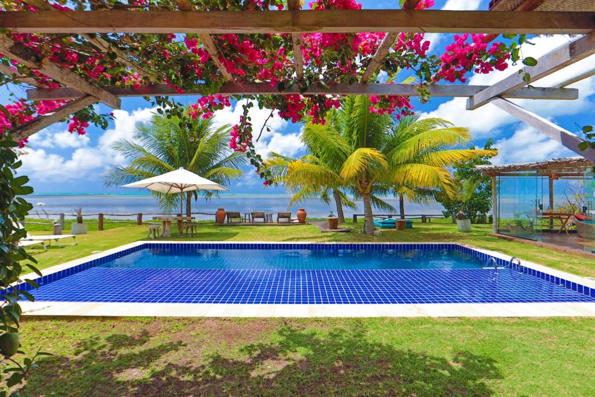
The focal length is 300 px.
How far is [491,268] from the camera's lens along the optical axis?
636 centimetres

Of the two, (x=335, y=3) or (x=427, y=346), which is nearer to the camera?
(x=335, y=3)

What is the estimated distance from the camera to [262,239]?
9.60 m

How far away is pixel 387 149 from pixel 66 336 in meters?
10.00

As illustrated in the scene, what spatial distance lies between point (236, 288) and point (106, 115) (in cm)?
327

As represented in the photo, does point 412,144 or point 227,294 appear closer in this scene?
point 227,294

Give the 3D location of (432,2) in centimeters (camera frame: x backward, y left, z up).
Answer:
(-246, -112, 163)

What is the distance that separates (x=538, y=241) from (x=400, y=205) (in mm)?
7663

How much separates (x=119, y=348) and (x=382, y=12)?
3558 millimetres

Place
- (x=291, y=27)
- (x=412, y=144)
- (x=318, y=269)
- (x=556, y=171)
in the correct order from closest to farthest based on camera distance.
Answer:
(x=291, y=27)
(x=318, y=269)
(x=412, y=144)
(x=556, y=171)

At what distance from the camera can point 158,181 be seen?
9898mm

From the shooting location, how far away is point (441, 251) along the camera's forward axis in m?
8.32

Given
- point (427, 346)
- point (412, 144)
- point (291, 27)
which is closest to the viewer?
point (291, 27)

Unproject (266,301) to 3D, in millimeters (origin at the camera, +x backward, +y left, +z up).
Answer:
(-4508, 464, -1573)

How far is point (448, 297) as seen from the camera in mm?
4617

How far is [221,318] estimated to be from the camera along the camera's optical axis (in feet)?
11.6

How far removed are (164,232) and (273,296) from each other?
711 cm

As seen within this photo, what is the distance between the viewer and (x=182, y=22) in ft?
5.97

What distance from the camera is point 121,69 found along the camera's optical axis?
9.03 ft

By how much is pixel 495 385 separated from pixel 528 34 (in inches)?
97.4

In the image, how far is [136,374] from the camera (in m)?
2.45

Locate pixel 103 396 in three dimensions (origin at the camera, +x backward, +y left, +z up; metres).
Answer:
(-2.15, 1.41, -1.44)

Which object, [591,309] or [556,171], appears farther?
[556,171]
